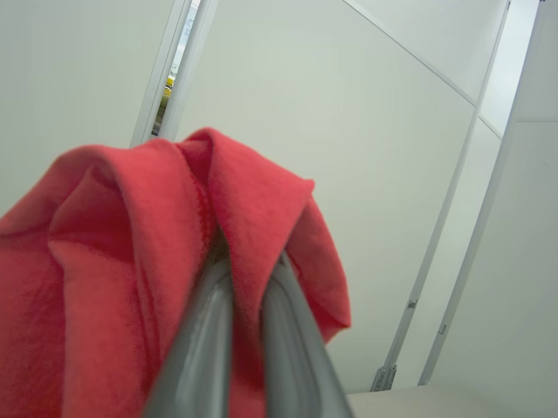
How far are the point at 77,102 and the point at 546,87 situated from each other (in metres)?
1.290

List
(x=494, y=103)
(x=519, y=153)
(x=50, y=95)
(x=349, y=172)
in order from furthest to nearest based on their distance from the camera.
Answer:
(x=494, y=103) > (x=519, y=153) > (x=349, y=172) > (x=50, y=95)

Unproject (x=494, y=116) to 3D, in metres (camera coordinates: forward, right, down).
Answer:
(1.097, 0.794, -0.341)

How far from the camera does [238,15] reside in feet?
1.874

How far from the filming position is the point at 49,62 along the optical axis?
17.07 inches

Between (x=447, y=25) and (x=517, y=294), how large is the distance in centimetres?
84.1

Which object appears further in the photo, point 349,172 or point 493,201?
point 493,201

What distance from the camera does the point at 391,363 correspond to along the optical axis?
1.153 metres

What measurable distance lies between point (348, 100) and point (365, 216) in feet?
1.150

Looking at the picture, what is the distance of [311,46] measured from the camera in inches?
26.50

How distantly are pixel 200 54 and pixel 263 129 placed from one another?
204mm

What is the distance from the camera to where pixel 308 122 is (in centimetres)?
72.2

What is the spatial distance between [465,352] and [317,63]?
975 mm

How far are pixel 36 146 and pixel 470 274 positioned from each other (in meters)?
1.210

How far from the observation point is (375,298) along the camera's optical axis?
1022mm

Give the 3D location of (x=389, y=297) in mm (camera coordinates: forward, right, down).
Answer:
(1069, 398, 321)

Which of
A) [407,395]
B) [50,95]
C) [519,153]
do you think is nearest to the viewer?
[50,95]

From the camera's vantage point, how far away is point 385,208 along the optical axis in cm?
94.3

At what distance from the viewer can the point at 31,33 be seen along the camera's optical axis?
1.348ft

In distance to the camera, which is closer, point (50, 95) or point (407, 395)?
point (50, 95)

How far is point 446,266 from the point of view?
3.601 ft

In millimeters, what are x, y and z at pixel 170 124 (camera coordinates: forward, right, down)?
(560, -223, -174)

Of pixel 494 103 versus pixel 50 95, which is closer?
pixel 50 95
